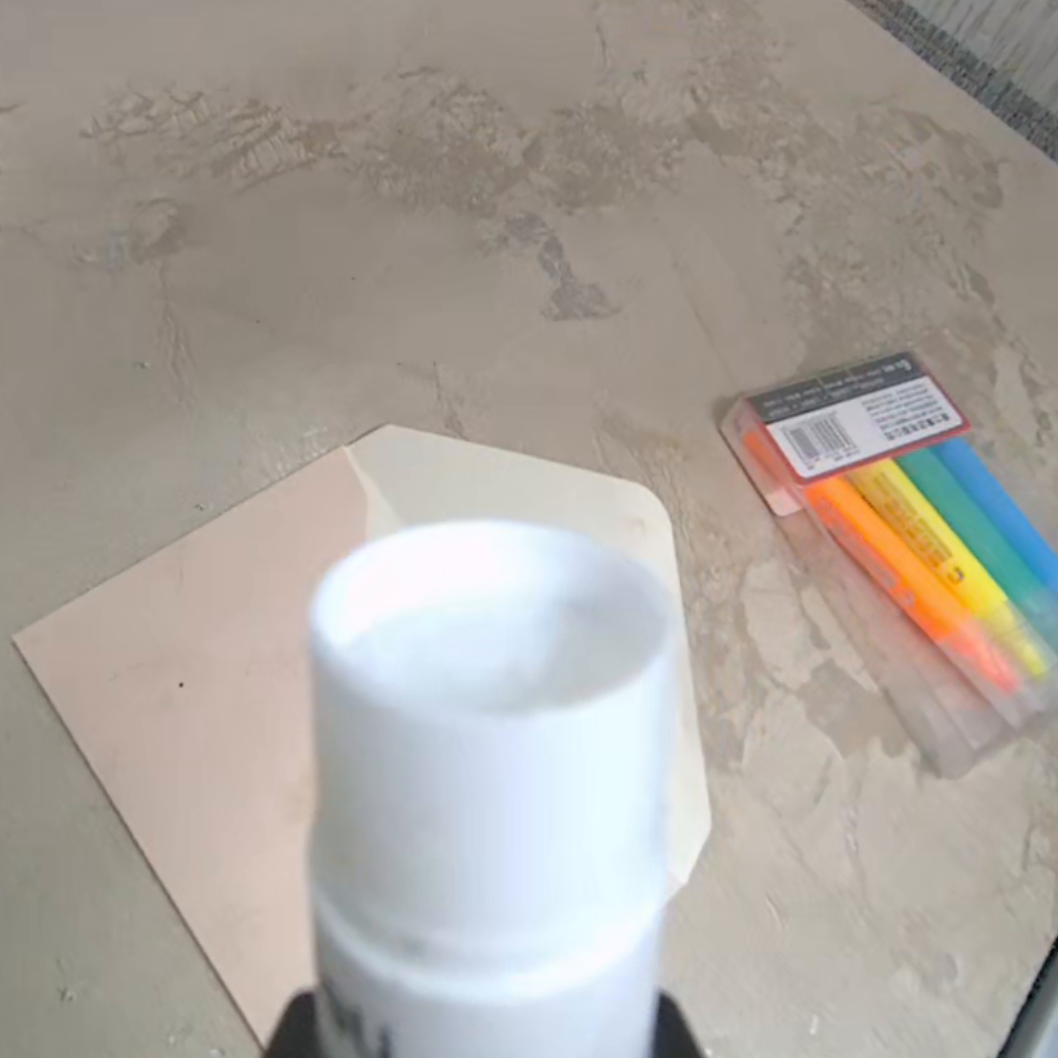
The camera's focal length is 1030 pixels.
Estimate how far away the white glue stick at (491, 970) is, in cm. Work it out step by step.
Real span ≈ 2.2 cm
Edges: (319, 970), (655, 970)
Apparent span = 655 - 319 = 336 px
Distance from the camera = focal length × real span / apparent span = 1030 × 2.2 / 336 = 6.7 cm
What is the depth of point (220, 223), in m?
0.38
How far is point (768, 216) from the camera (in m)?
0.47
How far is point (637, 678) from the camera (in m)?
0.06
